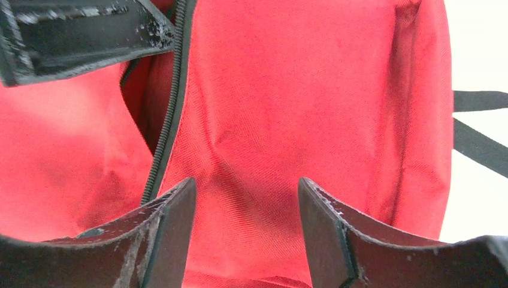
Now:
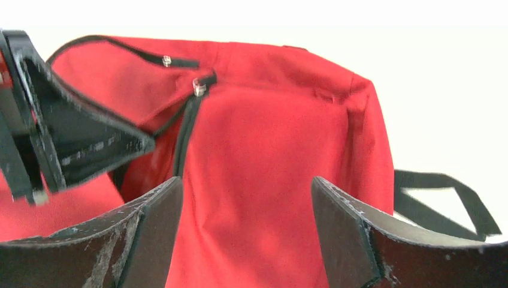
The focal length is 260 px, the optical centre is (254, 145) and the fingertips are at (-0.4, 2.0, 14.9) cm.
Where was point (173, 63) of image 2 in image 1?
out of view
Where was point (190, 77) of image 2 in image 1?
out of view
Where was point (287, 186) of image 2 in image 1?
[319, 102]
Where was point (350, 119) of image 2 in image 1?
[398, 15]
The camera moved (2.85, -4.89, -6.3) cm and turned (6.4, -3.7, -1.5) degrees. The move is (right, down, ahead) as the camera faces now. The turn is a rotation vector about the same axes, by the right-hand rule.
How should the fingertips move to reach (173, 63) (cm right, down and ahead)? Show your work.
In image 1: out of view, so can't triangulate
Depth ~ 28.3 cm
Right of the camera = (x - centre x) * depth / focal length = (173 - 254) * 28.3 / 260 = -8.8 cm
Down from the camera = (y - centre y) * depth / focal length = (63 - 145) * 28.3 / 260 = -8.9 cm
Offset = (right, down, depth) - fingertips = (-8.8, -8.9, 28.3) - (-0.4, 2.0, 14.9) = (-8.4, -10.9, 13.4) cm
Would the fingertips close on that exact spot? no
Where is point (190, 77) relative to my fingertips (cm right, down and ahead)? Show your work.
In image 1: out of view, so can't triangulate
Depth ~ 26.6 cm
Right of the camera = (x - centre x) * depth / focal length = (190 - 254) * 26.6 / 260 = -6.5 cm
Down from the camera = (y - centre y) * depth / focal length = (77 - 145) * 26.6 / 260 = -7.0 cm
Offset = (right, down, depth) - fingertips = (-6.5, -7.0, 26.6) - (-0.4, 2.0, 14.9) = (-6.1, -9.0, 11.7) cm
Would the fingertips close on that exact spot? no
